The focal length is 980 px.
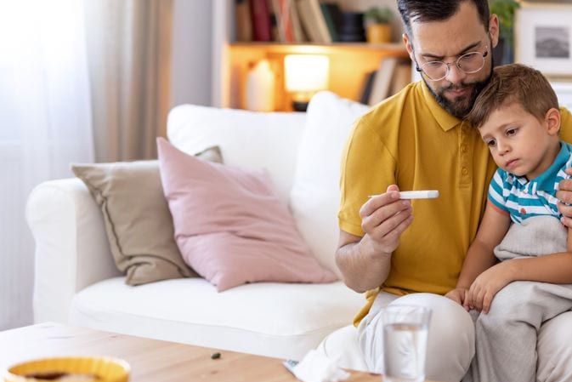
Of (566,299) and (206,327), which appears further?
(206,327)

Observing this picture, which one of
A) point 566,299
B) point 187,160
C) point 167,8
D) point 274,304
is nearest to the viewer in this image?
point 566,299

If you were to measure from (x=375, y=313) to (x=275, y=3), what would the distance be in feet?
8.69

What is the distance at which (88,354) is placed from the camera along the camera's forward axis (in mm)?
1486

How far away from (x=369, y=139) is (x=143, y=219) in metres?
0.86

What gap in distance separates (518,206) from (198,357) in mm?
652

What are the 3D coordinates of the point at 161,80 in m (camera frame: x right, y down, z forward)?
(-0.48, -0.43, 3.85)

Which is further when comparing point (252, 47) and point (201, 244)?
point (252, 47)

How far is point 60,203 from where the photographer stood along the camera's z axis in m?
2.44

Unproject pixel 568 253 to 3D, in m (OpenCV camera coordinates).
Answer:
(0.48, 0.11, 1.65)

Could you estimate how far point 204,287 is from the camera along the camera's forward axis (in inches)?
91.8

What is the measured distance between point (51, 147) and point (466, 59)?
2.01 metres

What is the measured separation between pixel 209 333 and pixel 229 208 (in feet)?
1.37

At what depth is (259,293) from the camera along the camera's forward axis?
88.9 inches

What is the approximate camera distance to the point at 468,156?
1.81 m

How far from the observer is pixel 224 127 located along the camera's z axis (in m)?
2.83

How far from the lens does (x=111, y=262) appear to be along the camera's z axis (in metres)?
2.54

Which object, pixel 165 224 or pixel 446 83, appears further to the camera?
pixel 165 224

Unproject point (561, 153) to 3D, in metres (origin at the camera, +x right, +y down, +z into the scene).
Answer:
(0.49, -0.07, 1.72)

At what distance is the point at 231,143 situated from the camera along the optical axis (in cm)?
280

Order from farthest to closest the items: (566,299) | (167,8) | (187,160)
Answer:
(167,8) → (187,160) → (566,299)

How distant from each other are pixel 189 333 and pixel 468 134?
2.66 ft

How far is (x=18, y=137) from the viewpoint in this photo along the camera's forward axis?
330cm
